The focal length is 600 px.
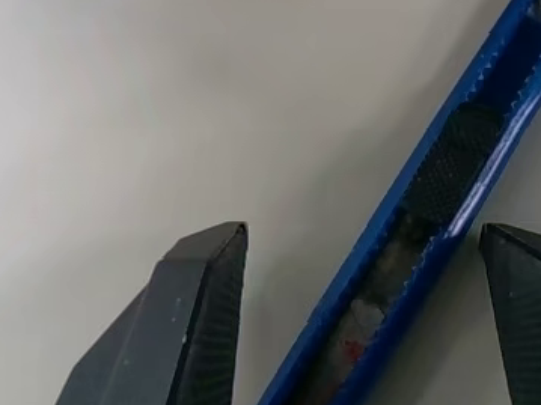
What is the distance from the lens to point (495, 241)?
0.316ft

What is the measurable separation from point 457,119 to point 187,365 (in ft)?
0.22

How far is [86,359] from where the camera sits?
68 mm

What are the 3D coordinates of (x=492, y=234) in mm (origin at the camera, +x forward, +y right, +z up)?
(98, 37, -5)

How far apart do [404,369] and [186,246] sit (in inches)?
1.69

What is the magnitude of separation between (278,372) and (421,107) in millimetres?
60

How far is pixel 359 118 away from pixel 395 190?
2.5 centimetres

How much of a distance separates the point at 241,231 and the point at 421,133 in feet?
0.14

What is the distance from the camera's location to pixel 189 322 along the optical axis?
0.07m

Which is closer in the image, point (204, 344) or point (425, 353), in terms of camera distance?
point (204, 344)

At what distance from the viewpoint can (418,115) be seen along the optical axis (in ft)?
0.39

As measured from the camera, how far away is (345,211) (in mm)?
115

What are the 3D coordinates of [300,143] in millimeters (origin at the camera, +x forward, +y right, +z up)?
(123, 6, 12)

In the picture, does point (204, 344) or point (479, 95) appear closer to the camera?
point (204, 344)

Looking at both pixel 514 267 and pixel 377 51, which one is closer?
pixel 514 267

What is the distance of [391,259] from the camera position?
9.9cm

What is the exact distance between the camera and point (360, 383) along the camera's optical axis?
0.09 meters

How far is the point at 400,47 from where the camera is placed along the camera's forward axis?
12.7 cm

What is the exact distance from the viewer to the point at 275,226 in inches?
4.62

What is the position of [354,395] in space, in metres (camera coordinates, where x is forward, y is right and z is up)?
(0.092, 0.013, -0.030)

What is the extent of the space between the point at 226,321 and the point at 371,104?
2.38 inches
